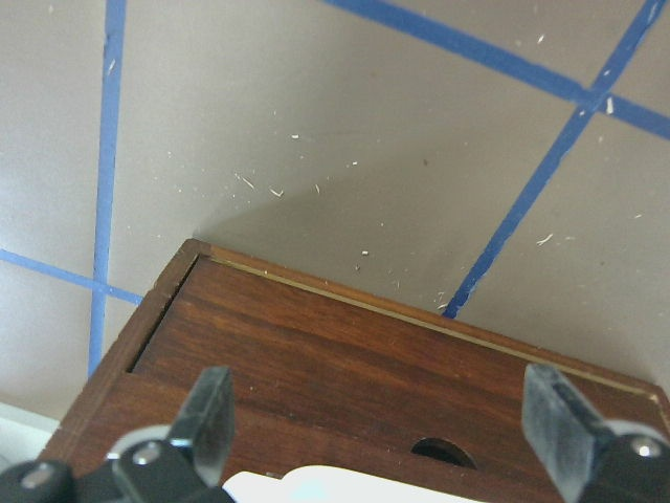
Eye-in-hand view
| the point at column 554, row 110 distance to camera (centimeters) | 25.0 |
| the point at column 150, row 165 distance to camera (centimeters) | 29.6 |
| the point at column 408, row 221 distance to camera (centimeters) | 29.6 |
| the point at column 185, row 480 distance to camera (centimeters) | 8.3 |
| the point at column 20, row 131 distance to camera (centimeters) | 29.4 |
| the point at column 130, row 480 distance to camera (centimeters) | 8.9 |
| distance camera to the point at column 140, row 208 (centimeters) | 31.5 |
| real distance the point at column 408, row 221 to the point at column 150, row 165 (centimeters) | 16.0 |
